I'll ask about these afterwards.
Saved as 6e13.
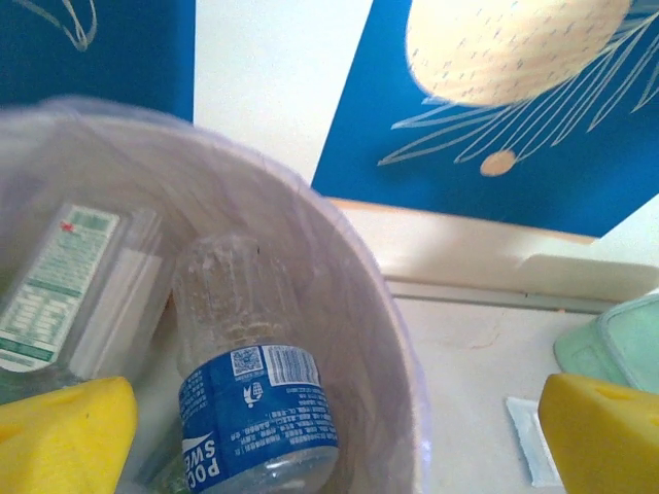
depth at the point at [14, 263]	223 mm
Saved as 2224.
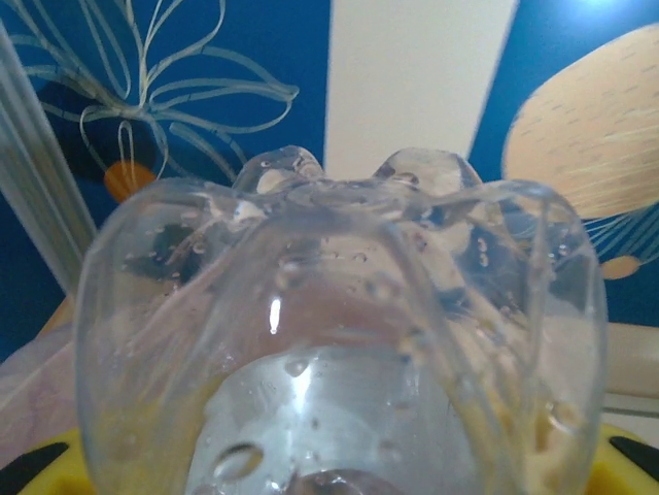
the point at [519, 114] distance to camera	318 mm
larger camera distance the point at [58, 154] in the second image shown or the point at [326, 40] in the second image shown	The point at [58, 154] in the second image shown
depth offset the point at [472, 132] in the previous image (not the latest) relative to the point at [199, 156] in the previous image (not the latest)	185 mm
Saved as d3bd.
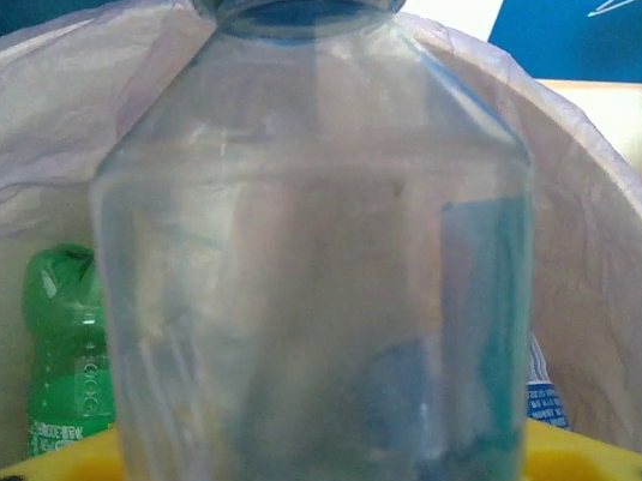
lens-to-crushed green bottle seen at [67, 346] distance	203 mm
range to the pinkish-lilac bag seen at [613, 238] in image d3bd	138 mm
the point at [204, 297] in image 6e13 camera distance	192 mm
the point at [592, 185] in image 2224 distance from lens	355 mm
